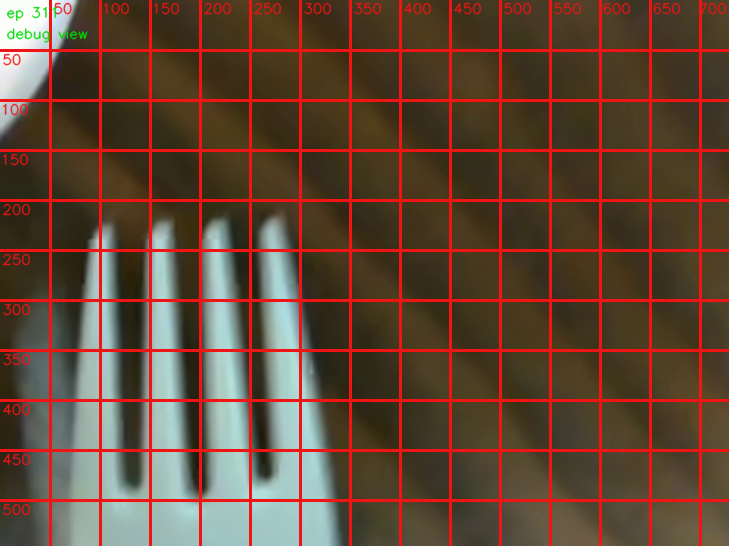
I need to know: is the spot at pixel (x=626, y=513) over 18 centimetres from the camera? Nope
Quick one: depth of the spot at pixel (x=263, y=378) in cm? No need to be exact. 9
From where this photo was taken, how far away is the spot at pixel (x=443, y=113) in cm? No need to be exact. 8
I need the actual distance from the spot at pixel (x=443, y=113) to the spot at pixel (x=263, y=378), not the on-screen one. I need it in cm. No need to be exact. 3
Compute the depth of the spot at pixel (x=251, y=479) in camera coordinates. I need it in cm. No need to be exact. 9
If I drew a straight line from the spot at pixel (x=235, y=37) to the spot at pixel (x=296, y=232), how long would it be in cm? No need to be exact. 2
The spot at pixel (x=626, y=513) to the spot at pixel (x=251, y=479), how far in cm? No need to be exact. 4
